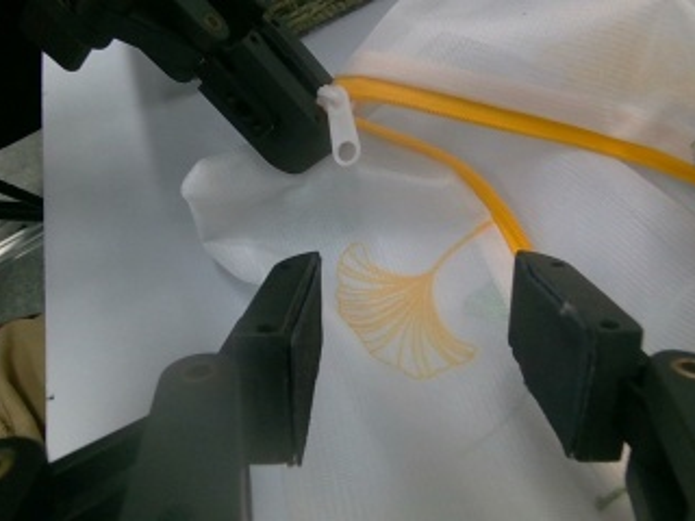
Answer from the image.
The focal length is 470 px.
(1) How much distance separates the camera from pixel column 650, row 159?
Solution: about 14.1cm
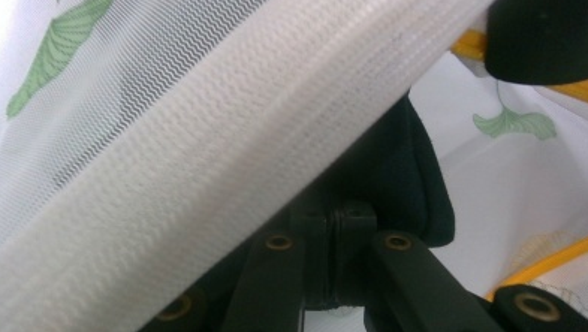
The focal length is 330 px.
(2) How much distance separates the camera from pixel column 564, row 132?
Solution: about 21.8cm
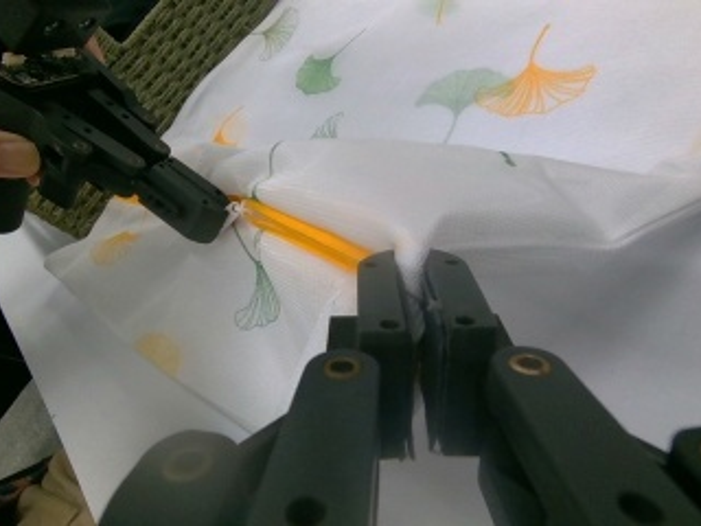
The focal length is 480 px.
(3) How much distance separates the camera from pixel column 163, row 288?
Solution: about 27.2cm
